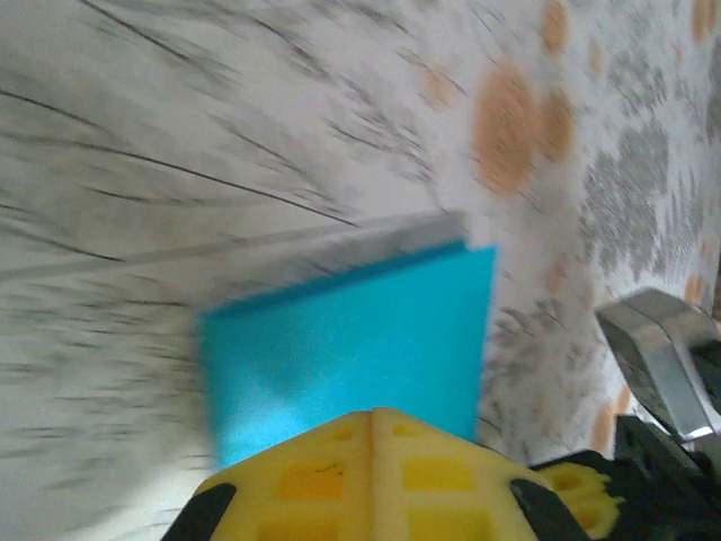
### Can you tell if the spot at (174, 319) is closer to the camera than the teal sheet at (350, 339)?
Yes

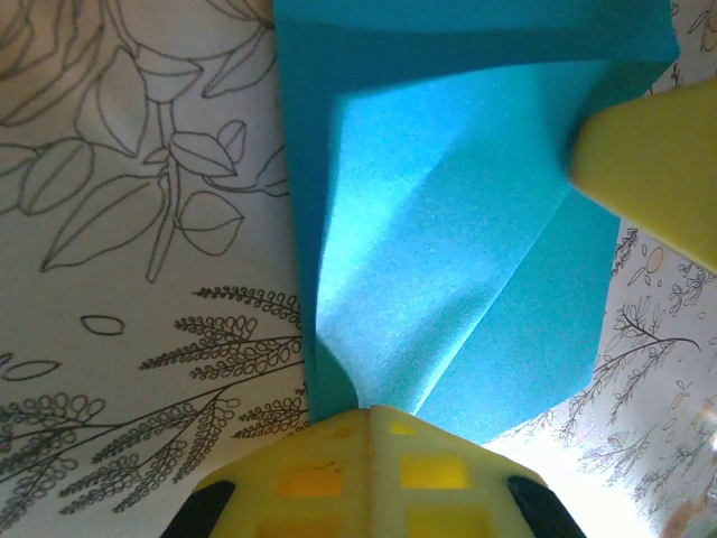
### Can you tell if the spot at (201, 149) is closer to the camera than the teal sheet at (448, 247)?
Yes

